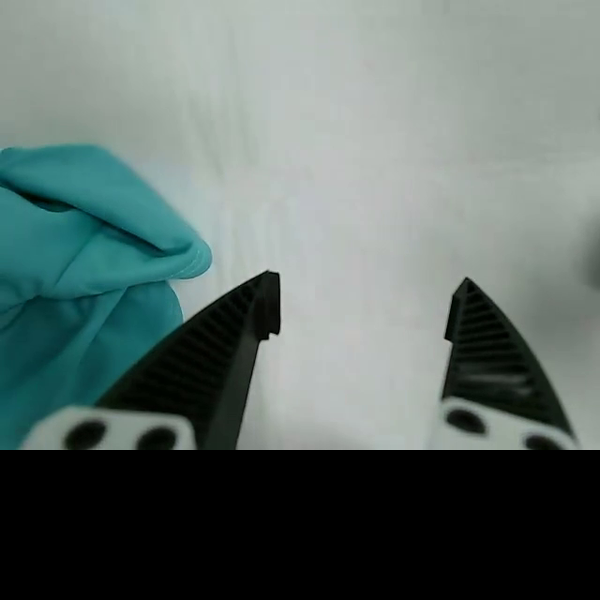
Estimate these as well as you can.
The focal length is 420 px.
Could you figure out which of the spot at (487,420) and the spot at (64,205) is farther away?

the spot at (64,205)

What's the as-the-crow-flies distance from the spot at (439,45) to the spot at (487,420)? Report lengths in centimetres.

19.0 cm

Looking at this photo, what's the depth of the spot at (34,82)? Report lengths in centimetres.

23.0 cm

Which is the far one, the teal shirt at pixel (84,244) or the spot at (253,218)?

the spot at (253,218)

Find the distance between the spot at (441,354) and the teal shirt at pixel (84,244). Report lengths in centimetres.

20.1 cm

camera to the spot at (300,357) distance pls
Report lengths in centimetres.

25.6 cm

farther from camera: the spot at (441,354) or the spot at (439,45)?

the spot at (441,354)

